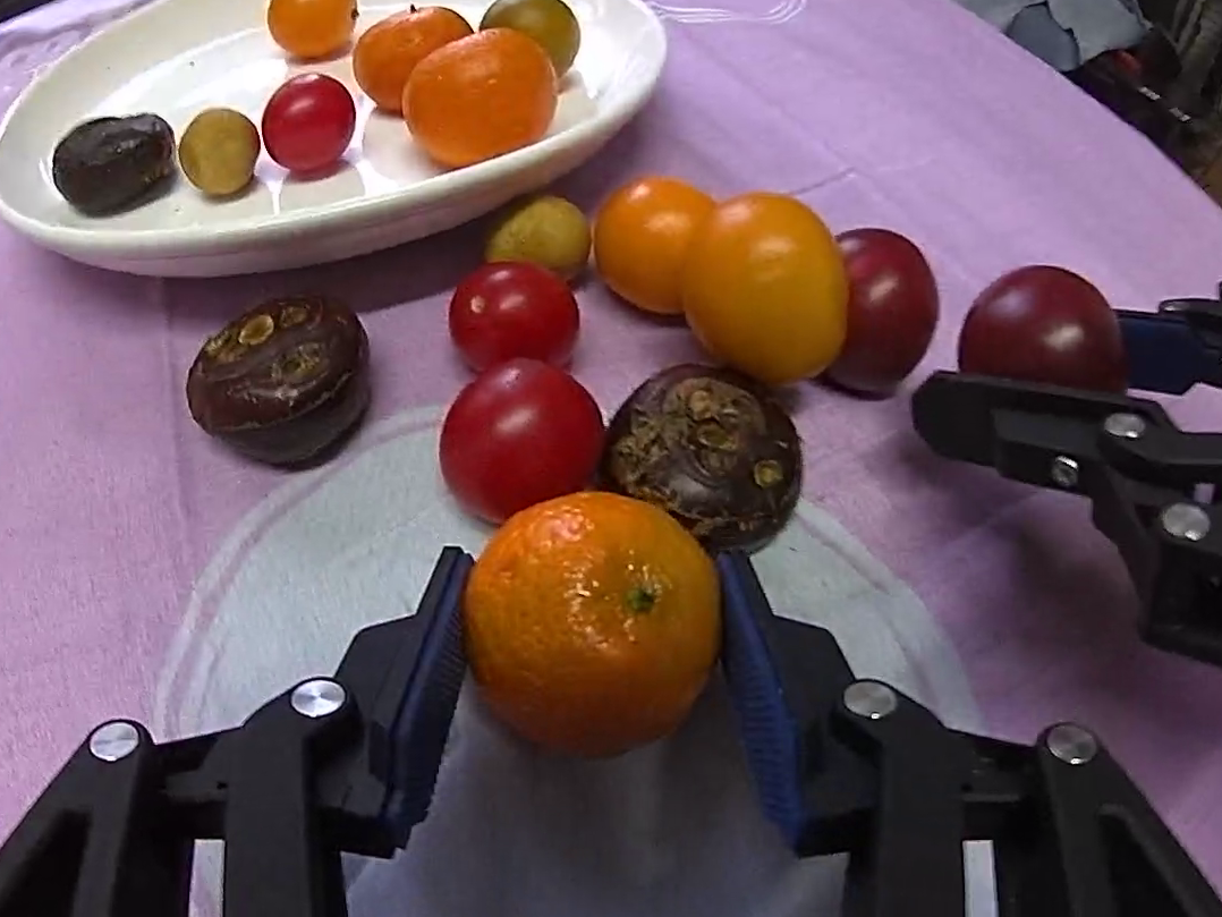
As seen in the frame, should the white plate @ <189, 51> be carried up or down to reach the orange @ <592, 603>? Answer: down
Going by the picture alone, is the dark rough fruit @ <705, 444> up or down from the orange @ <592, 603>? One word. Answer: up
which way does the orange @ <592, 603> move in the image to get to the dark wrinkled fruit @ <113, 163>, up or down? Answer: up
